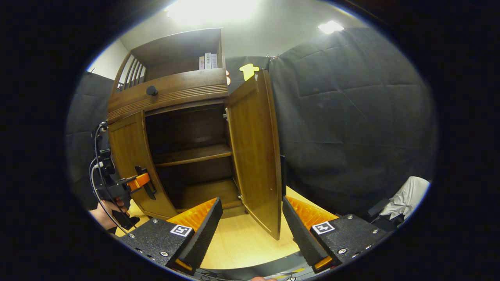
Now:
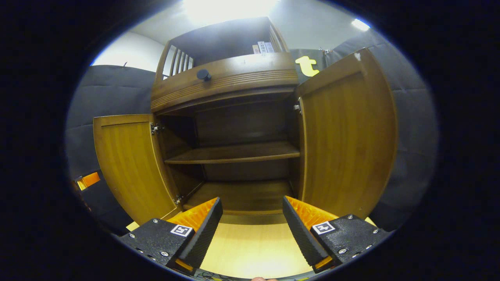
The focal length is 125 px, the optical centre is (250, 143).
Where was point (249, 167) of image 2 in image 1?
[195, 170]
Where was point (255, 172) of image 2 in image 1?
[201, 175]
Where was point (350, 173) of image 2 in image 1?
[259, 163]
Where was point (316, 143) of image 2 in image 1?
[238, 143]
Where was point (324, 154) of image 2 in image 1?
[244, 152]
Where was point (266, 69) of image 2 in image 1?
[202, 84]
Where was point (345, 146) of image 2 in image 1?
[252, 144]
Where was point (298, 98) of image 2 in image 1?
[225, 108]
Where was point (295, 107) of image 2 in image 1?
[223, 115]
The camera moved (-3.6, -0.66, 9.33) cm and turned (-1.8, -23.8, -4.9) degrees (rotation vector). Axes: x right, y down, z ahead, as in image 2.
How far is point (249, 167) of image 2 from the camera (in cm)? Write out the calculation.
Same point in image 1: (195, 170)
Lens distortion: too large to triangulate
Depth ≈ 77.6 cm
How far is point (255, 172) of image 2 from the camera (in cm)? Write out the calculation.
Same point in image 1: (201, 175)
Lens distortion: too large to triangulate
Depth ≈ 77.9 cm
